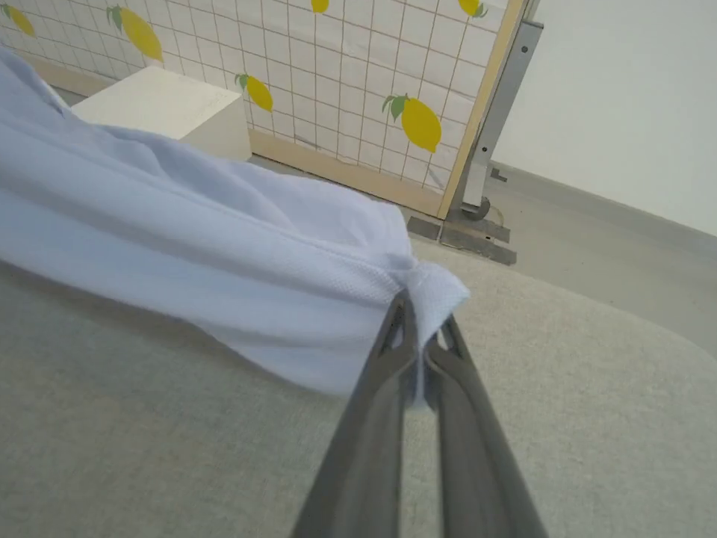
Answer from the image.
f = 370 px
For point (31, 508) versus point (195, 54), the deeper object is point (195, 54).
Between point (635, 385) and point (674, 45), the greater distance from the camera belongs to point (674, 45).
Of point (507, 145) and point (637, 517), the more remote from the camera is point (507, 145).
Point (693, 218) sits 0.696 meters from the camera.
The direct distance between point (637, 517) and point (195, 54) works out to 0.854 meters.
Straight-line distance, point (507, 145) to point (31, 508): 0.829 meters.
